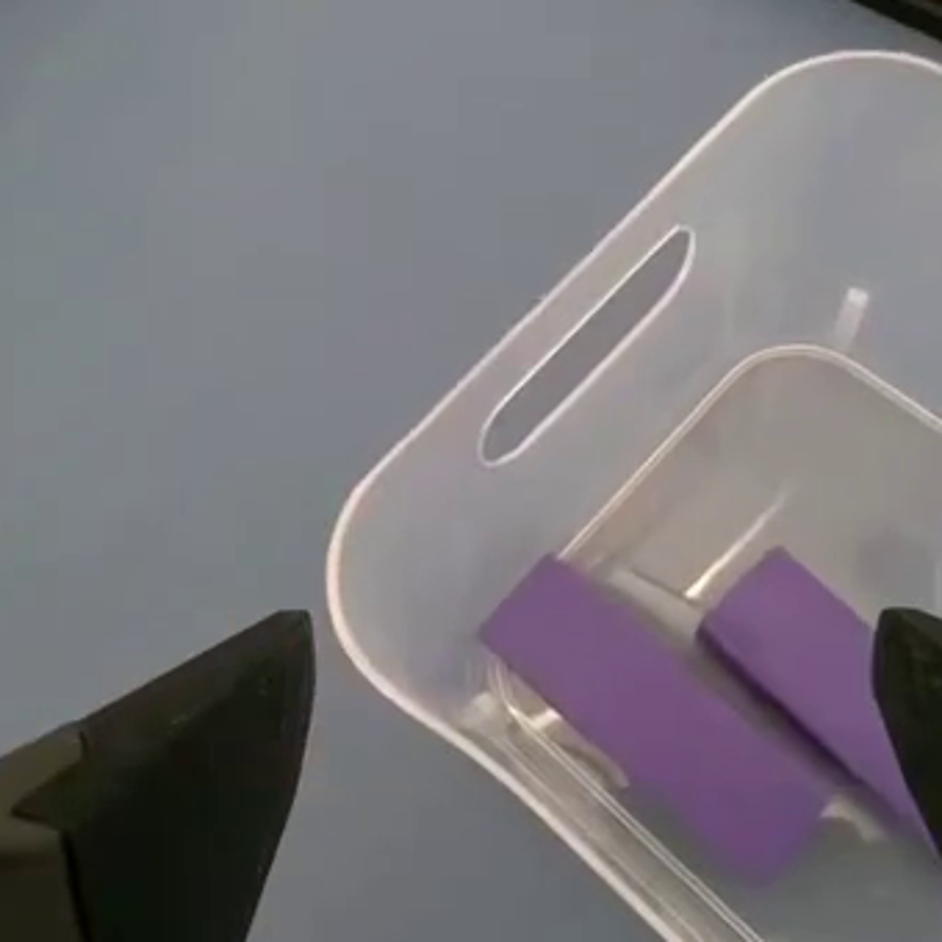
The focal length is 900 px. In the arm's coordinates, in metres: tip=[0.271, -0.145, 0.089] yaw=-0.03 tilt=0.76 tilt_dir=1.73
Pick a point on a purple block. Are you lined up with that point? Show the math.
Purple block: at (738, 782)
Where the gripper would land if lowered vertically: (622, 729)
Offset right in the image ≈ 0.021 m
Offset up in the image ≈ -0.011 m
Image right, in the arm's axes = (cos(yaw), sin(yaw)) = (cos(-0.03), sin(-0.03)) = (1.000, -0.030)
Image up, in the arm's axes = (-sin(yaw), cos(yaw)) = (0.030, 1.000)
Move = offset right · image right + offset up · image up = 0.021 · (1.000, -0.030) + (-0.011) · (0.030, 1.000) = (0.021, -0.012) m
Goal = tip + move = (0.271, -0.145) + (0.021, -0.012) = (0.292, -0.157) m
Distance to move = √(0.021² + (-0.012)²) = 0.024 m
Lined up (within 0.02 m)? 0.024 ≥ 0.02, so no
